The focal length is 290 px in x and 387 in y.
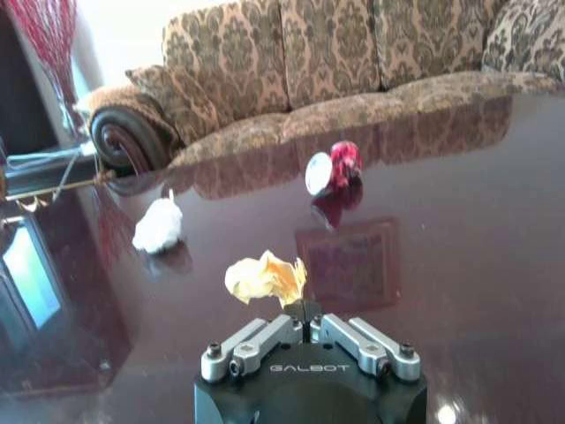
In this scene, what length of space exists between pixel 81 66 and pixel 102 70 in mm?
161

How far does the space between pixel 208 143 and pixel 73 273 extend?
36.13 inches

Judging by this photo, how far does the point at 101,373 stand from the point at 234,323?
11.8 cm

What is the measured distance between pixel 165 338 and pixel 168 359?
24 millimetres

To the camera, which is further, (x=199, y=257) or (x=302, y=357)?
(x=199, y=257)

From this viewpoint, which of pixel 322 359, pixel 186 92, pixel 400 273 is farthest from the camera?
pixel 186 92

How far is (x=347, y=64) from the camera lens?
161.4cm

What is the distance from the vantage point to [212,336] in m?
0.26

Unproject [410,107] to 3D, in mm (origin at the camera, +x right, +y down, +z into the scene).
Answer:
(491, -324, 1125)

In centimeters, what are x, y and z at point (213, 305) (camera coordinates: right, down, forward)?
(-7.3, 6.7, 29.0)

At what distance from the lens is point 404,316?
233mm

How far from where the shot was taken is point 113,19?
6.432 ft

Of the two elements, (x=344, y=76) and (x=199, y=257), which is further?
(x=344, y=76)

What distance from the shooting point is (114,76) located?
207.6cm

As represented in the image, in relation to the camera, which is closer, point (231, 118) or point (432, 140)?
point (432, 140)

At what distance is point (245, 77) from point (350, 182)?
1375 mm

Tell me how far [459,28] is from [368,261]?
1652mm

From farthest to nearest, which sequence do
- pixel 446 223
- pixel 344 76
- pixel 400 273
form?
pixel 344 76 → pixel 446 223 → pixel 400 273

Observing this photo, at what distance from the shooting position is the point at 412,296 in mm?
249

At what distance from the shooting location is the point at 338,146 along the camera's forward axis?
0.46 m

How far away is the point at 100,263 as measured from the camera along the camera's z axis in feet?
1.37

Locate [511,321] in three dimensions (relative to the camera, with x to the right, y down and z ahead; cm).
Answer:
(16.7, 5.8, 20.9)

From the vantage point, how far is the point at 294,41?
5.377 feet
